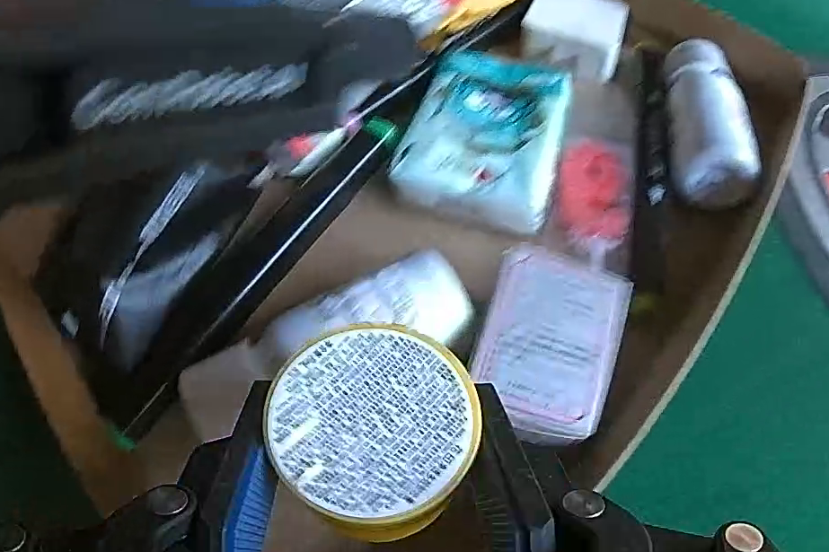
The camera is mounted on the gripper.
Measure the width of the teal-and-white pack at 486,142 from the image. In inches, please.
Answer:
Something like 2.1 in.
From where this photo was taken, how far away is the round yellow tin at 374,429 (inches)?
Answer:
Looks like 3.8 in.
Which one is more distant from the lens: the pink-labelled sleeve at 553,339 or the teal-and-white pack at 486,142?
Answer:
The teal-and-white pack is deeper.
